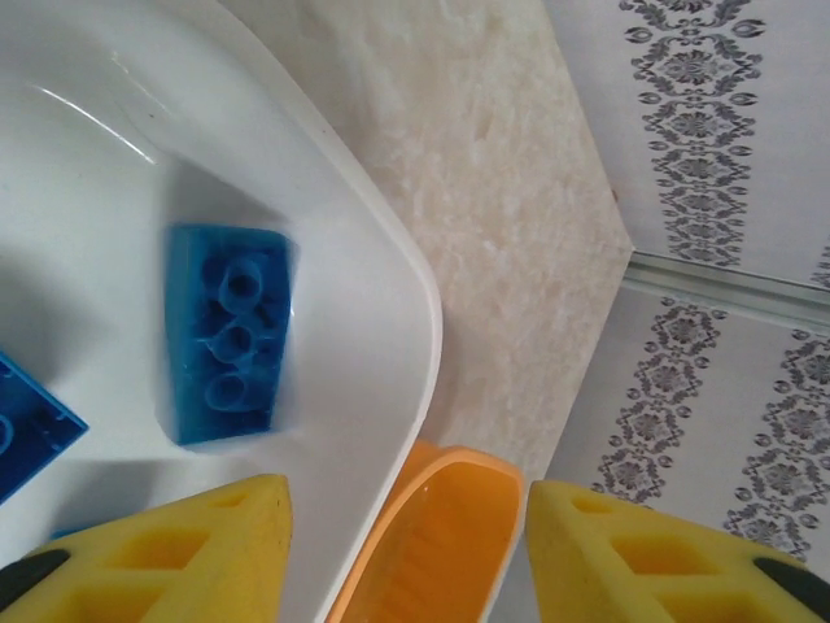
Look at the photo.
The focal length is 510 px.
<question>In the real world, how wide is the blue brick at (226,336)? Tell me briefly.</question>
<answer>0.038m</answer>
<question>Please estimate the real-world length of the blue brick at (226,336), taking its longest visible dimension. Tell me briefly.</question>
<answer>Approximately 0.068m.</answer>
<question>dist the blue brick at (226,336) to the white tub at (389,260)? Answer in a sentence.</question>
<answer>The distance is about 0.056m.</answer>
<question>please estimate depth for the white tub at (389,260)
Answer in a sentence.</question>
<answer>It's 0.150m away.</answer>
